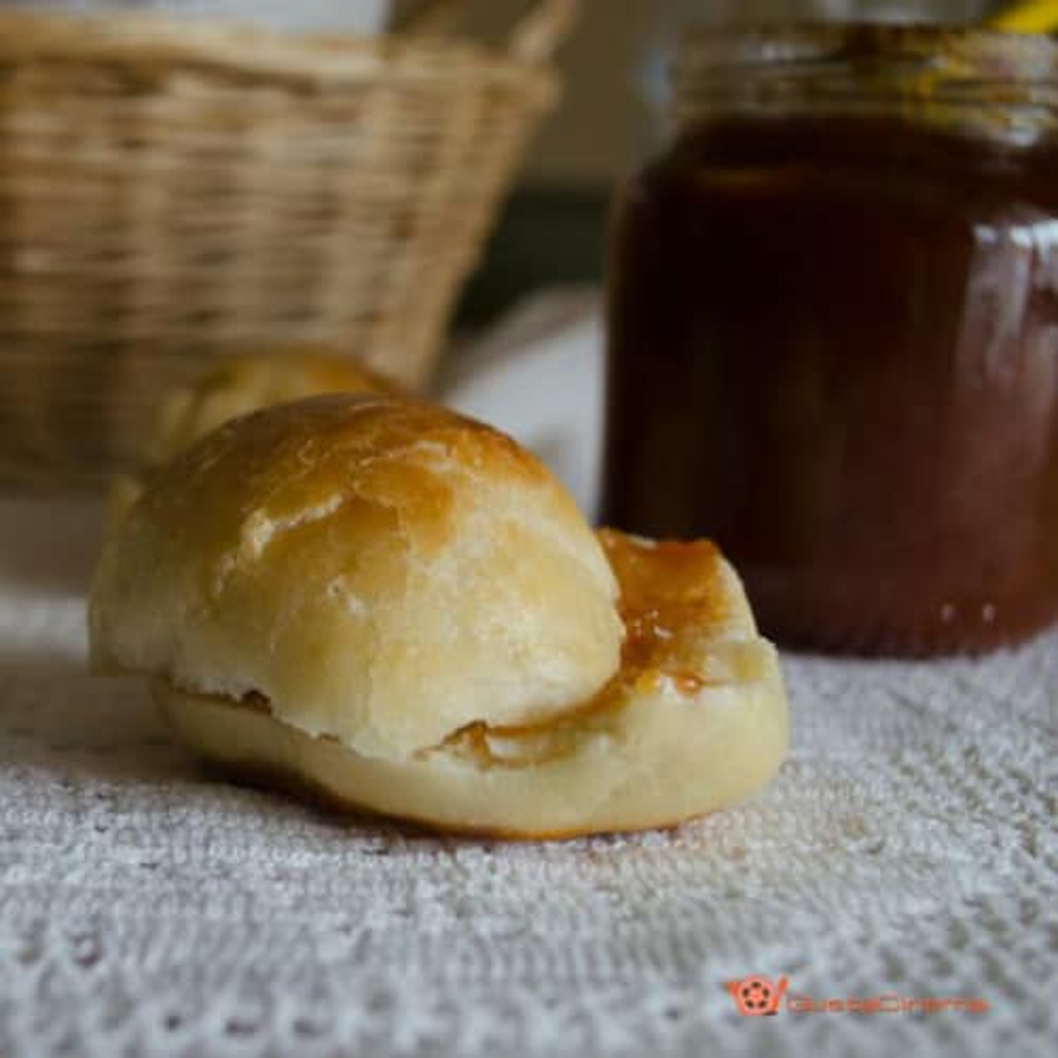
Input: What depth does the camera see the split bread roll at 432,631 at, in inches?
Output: 13 in
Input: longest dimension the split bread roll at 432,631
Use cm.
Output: 10 cm
